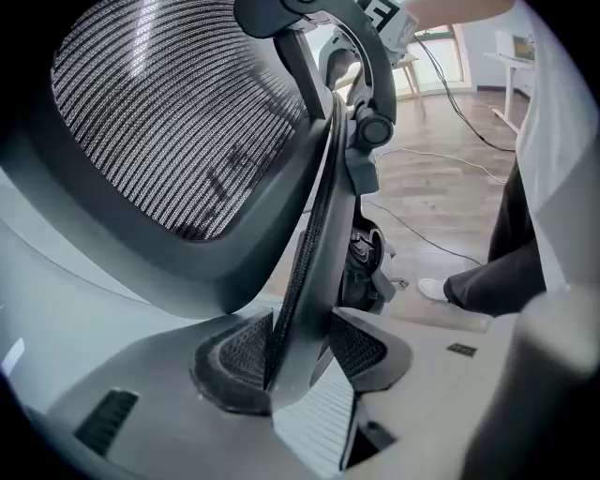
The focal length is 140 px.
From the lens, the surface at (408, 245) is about 0.899m away.
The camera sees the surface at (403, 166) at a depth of 1.094m.
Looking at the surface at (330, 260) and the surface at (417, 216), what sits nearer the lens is the surface at (330, 260).
